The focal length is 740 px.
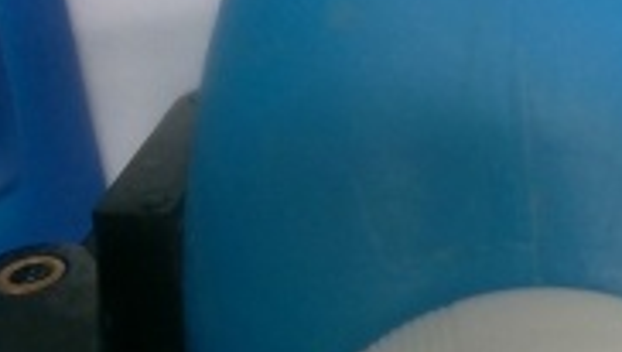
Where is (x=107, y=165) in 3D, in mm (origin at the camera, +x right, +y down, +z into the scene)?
(-61, -4, 231)

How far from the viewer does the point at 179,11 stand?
216 millimetres

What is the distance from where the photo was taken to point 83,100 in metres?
0.221

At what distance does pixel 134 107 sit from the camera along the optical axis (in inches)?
8.92

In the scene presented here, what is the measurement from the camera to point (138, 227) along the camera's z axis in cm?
7.9

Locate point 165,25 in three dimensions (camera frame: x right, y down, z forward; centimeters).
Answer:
(-4.2, -4.4, 21.7)

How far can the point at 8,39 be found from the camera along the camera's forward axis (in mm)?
182

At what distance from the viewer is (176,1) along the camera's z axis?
0.705ft

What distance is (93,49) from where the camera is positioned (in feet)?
0.727

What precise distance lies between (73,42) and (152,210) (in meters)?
0.154

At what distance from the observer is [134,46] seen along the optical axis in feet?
0.723
